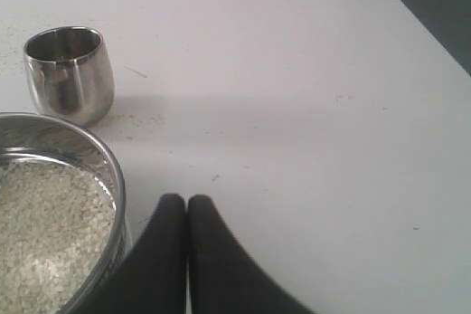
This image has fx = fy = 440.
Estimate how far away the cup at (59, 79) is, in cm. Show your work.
Real size: about 6.9 cm
Edges: (29, 85), (111, 69)
Size in pixels = sqrt((111 - 29)^2 + (85 - 69)^2) = 84 px
Distance = focal length * real size / size in pixels = 440 * 6.9 / 84 = 36.1 cm
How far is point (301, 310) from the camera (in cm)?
6.5
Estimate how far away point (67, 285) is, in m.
0.281
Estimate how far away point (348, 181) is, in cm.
34.1
